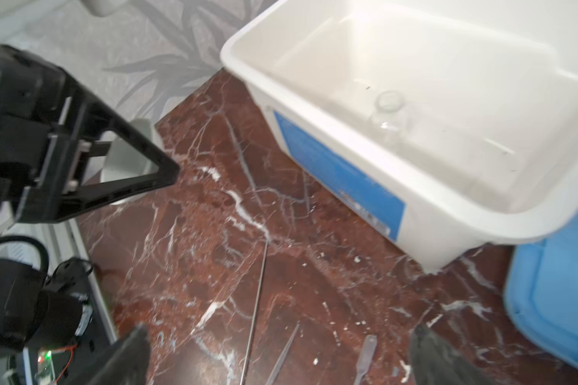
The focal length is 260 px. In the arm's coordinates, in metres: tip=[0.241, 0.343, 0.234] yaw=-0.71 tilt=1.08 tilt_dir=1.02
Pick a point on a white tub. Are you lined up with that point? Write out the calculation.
White tub: at (517, 52)
Going straight down, the gripper lands at: (333, 359)
Error right in the picture ≈ 0.228 m
Error up in the picture ≈ 0.241 m
Picture right, in the arm's axes = (cos(yaw), sin(yaw)) = (cos(-0.71), sin(-0.71)) = (0.758, -0.652)
Picture up, in the arm's axes = (-sin(yaw), cos(yaw)) = (0.652, 0.758)
Move = error right * picture right + error up * picture up = 0.228 * (0.758, -0.652) + 0.241 * (0.652, 0.758) = (0.330, 0.034) m
Target = tip + move = (0.241, 0.343) + (0.330, 0.034) = (0.571, 0.377) m
Distance to move = sqrt(0.330^2 + 0.034^2) = 0.332 m
Lined up (within 0.02 m)? 0.332 >= 0.02, so no
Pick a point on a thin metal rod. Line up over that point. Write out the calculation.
Thin metal rod: at (248, 351)
Going straight down, the gripper lands at: (333, 359)
Error right in the picture ≈ -0.095 m
Error up in the picture ≈ 0.009 m
Picture right, in the arm's axes = (cos(yaw), sin(yaw)) = (cos(-0.71), sin(-0.71)) = (0.758, -0.652)
Picture up, in the arm's axes = (-sin(yaw), cos(yaw)) = (0.652, 0.758)
Move = error right * picture right + error up * picture up = -0.095 * (0.758, -0.652) + 0.009 * (0.652, 0.758) = (-0.066, 0.069) m
Target = tip + move = (0.241, 0.343) + (-0.066, 0.069) = (0.175, 0.412) m
Distance to move = sqrt((-0.066)^2 + 0.069^2) = 0.095 m
Already lined up (within 0.02 m)? 0.095 >= 0.02, so no
